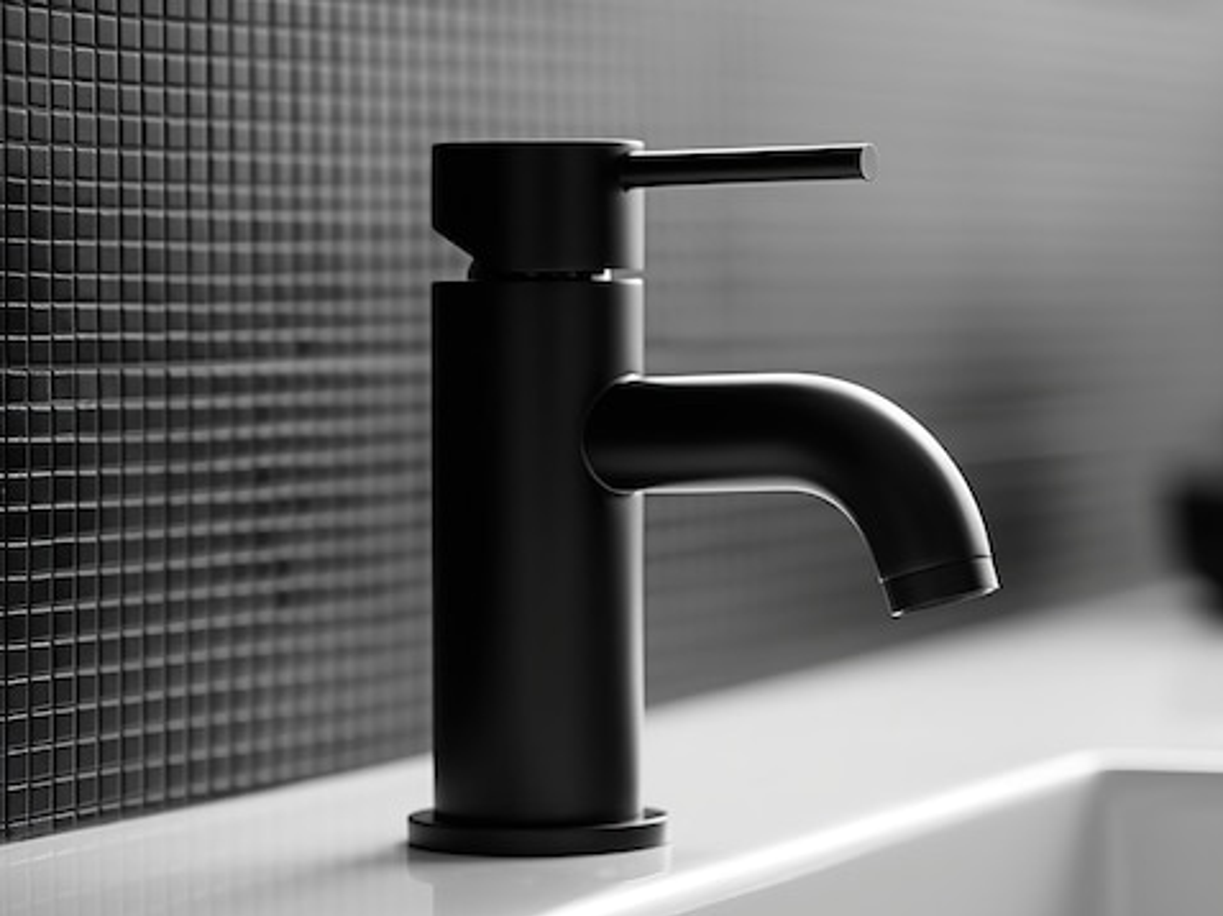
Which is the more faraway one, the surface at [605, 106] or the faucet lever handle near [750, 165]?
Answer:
The surface at [605, 106]
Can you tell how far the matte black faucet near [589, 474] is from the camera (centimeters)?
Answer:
Roughly 94.9 centimeters
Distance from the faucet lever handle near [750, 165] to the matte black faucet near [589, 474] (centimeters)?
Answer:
Roughly 8.3 centimeters
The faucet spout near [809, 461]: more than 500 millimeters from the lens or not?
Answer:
Yes
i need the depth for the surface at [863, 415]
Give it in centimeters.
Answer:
Roughly 91.1 centimeters
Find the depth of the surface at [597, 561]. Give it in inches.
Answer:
Roughly 37.5 inches
